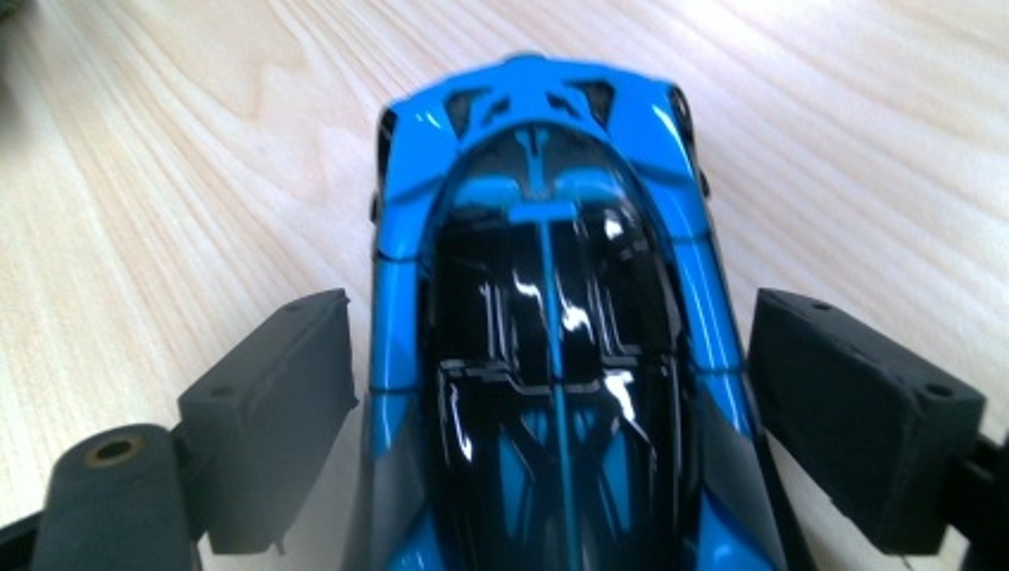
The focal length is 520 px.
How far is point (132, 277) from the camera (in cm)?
12.9
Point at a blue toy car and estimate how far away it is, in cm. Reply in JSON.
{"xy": [565, 455], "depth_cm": 6.3}
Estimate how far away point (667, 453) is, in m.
0.064
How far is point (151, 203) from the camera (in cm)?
13.9
